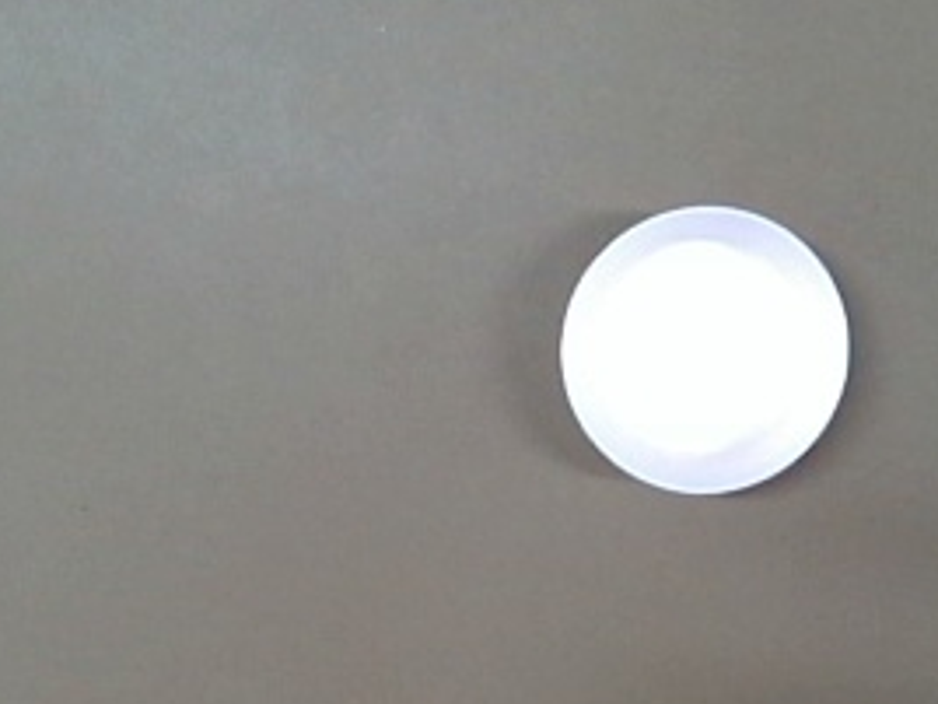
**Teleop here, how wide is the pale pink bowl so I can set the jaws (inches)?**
approximately 4.9 inches

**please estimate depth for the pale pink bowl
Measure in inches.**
approximately 23.8 inches

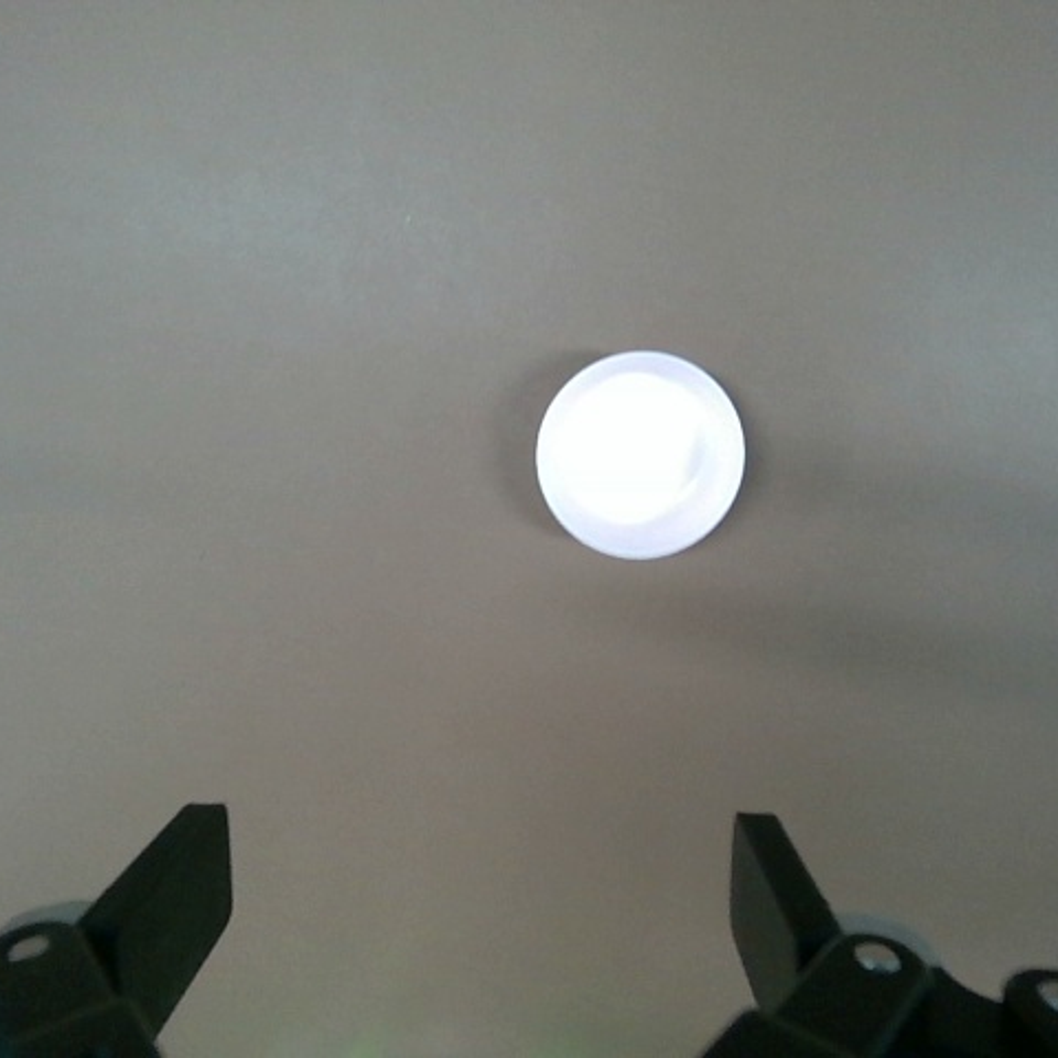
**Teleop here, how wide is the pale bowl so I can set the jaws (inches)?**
approximately 4.9 inches

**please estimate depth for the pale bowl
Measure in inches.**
approximately 20.6 inches

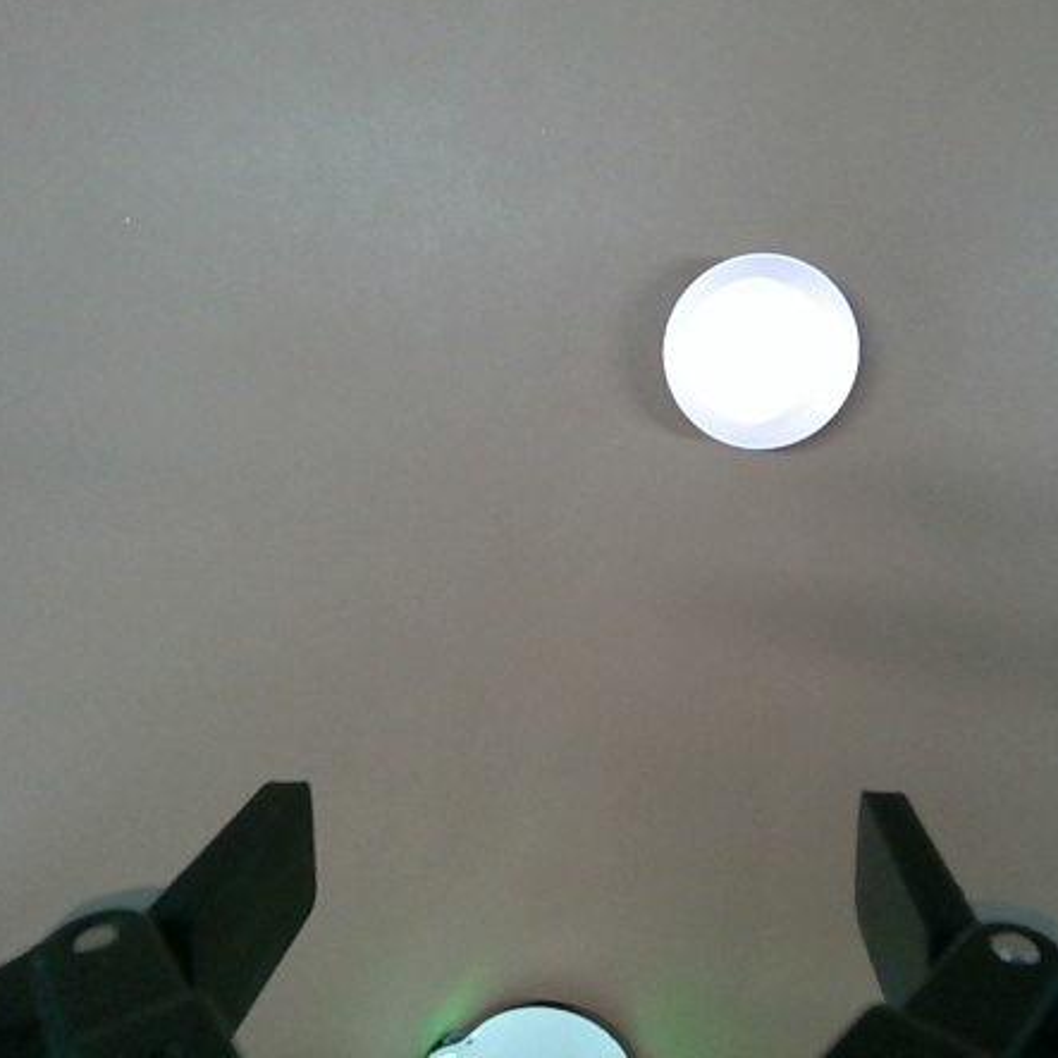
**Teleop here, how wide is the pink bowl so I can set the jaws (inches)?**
approximately 4.9 inches

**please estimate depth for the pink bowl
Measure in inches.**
approximately 23.8 inches

